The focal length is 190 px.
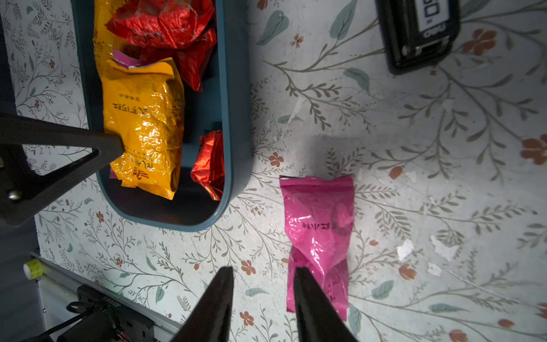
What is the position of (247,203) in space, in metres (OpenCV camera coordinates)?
(-0.020, 0.037, 0.212)

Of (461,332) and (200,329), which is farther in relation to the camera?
(461,332)

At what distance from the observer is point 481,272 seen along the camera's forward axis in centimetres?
14.5

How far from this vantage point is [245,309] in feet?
0.76

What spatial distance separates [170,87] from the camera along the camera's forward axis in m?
0.15

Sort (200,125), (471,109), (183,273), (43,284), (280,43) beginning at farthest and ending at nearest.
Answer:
(43,284) > (183,273) > (200,125) > (280,43) > (471,109)

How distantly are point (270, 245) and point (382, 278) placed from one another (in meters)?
0.11

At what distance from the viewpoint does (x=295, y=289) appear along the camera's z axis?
3.60 inches

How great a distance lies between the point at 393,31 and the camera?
0.452 feet

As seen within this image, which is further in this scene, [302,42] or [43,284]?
[43,284]

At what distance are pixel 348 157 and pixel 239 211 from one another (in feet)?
0.42

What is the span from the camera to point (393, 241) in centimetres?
16.4

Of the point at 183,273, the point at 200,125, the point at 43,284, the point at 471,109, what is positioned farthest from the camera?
the point at 43,284

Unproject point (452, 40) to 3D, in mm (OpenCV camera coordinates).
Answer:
(112, -71, 114)

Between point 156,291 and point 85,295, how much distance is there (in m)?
0.20

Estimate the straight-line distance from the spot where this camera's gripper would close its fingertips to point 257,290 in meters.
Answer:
0.15

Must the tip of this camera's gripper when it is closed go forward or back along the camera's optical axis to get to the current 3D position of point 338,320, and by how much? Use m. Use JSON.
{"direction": "back", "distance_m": 0.030}

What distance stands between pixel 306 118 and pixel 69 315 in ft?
2.04

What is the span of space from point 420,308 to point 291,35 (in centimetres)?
24.9

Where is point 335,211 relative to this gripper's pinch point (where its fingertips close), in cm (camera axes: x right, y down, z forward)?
(4.9, -2.1, 4.0)

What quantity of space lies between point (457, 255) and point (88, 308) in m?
0.53

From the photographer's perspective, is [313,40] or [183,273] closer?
[313,40]

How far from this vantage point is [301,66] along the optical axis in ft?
0.57

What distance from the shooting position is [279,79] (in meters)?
0.18

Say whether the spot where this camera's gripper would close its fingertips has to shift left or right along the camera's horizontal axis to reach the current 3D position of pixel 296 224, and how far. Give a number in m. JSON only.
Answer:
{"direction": "right", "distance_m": 0.023}

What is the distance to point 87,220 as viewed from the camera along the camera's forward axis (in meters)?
0.34

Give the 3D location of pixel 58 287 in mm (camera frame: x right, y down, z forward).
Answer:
(-447, 243, 415)
